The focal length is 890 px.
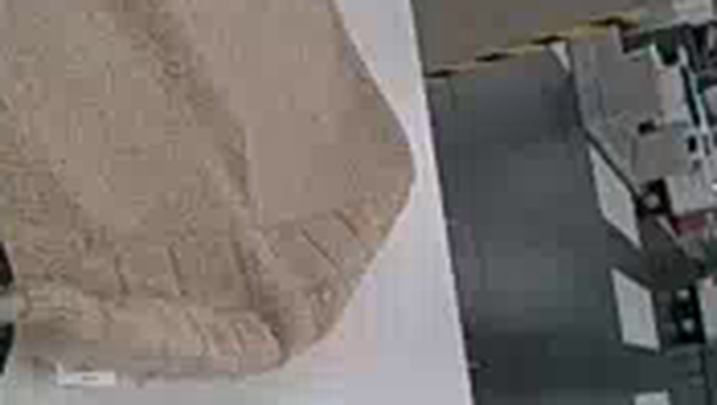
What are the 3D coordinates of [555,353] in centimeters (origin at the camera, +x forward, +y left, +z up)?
(449.6, -98.3, -77.1)

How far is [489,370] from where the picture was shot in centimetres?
346.5

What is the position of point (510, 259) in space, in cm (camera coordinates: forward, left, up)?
(404.8, -67.3, -26.6)

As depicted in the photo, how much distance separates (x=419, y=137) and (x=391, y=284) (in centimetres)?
12.7

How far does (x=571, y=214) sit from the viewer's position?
5.616 meters

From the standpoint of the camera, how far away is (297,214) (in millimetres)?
399

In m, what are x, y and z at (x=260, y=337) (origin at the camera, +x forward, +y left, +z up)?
(0.335, 0.038, -0.052)

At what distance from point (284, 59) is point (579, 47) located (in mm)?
6953

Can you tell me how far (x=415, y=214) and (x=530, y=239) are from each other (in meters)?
4.043

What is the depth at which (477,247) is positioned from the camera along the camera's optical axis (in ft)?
11.958

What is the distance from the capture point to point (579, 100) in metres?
6.803

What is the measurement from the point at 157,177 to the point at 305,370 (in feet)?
0.415

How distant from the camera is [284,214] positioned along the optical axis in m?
0.391

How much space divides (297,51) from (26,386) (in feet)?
0.744

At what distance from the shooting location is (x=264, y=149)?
1.273 ft

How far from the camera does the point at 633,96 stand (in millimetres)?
7278

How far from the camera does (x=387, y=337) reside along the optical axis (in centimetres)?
48.0

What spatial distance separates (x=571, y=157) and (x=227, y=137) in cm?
589.3
